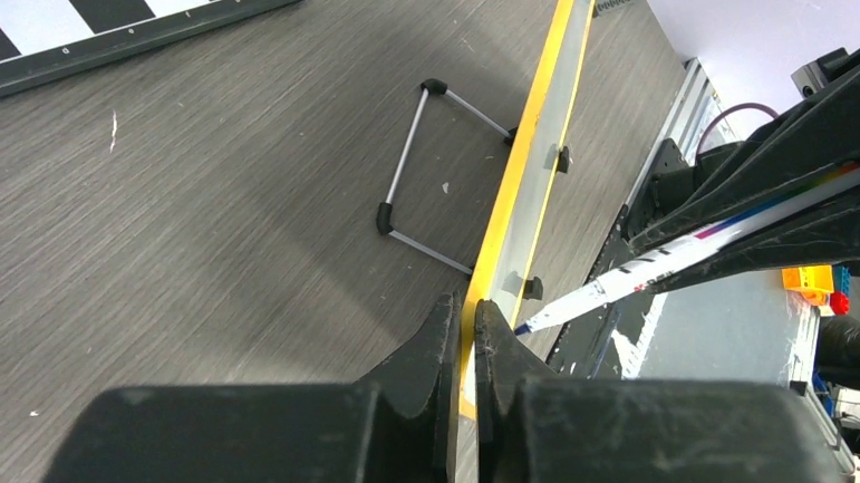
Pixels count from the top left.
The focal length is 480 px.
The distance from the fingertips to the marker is 3.0 in.
